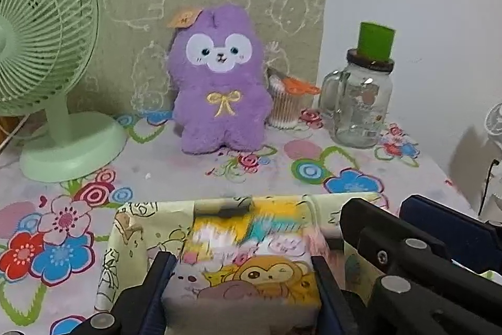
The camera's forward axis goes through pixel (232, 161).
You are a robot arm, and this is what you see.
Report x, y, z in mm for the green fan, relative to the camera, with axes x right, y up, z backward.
(-216, 147, -222)
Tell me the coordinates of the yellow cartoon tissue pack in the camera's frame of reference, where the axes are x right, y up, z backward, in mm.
(6, -33, -100)
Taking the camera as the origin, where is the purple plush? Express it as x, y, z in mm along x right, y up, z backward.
(-24, 123, -416)
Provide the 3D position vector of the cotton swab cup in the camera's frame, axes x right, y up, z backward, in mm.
(78, 112, -493)
